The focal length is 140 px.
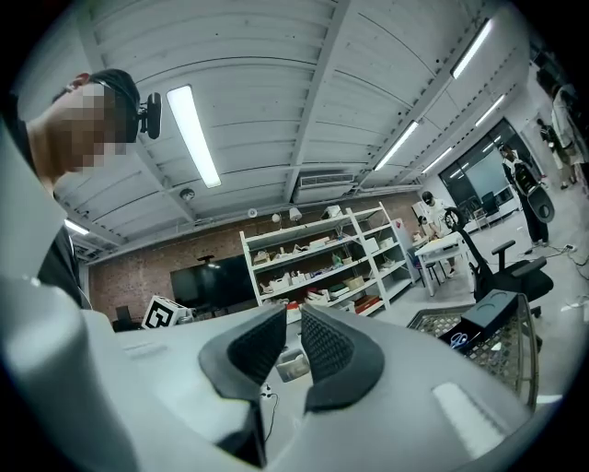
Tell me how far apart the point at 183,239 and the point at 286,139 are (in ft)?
8.328

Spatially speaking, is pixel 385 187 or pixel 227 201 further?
pixel 385 187

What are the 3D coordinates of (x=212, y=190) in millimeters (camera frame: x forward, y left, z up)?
(2071, 1419, 754)

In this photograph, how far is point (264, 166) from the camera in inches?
80.60

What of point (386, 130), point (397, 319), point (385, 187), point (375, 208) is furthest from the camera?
point (385, 187)

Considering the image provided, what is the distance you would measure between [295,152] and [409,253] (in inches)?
106.68

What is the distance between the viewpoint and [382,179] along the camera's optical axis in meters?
3.689

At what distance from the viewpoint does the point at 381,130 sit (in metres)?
1.886

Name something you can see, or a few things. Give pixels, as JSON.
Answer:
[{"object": "box", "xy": [488, 313]}, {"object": "scissors", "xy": [458, 339]}]

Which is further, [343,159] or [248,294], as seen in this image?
[343,159]

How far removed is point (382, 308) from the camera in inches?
81.82

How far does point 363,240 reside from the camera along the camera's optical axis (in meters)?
2.344

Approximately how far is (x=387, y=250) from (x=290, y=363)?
2.932 metres

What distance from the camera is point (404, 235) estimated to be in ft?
8.675

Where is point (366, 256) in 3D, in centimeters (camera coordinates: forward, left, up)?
(224.9, -122.1, -37.5)

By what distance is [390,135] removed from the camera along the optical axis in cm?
202.6

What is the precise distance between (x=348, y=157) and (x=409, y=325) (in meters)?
2.779

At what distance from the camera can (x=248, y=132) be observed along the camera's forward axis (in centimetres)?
141.8
